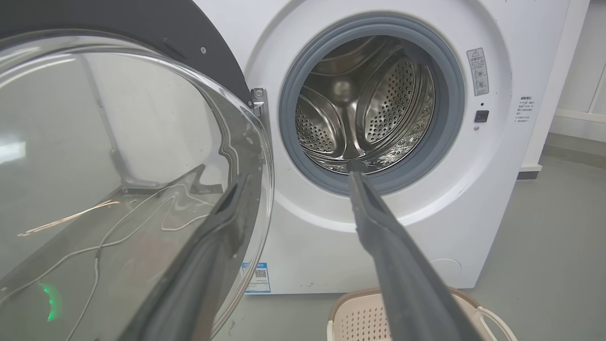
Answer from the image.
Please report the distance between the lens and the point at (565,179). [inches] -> 43.1 inches.
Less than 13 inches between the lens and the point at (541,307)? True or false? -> False.
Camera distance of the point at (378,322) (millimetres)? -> 540 millimetres.
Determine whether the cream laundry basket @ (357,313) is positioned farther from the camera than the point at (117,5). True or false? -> True.
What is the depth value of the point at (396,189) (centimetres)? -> 52.2 centimetres.
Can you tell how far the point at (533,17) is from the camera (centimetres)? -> 35.6 centimetres.
